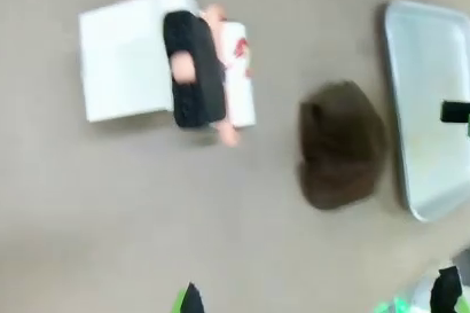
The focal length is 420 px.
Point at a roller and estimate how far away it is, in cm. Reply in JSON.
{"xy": [196, 70], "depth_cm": 26.1}
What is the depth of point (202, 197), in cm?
43.3
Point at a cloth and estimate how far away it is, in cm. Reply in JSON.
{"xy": [342, 145], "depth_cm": 51.1}
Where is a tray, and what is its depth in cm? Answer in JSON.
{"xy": [421, 47], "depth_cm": 68.4}
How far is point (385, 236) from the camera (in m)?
0.620
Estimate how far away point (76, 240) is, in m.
0.350
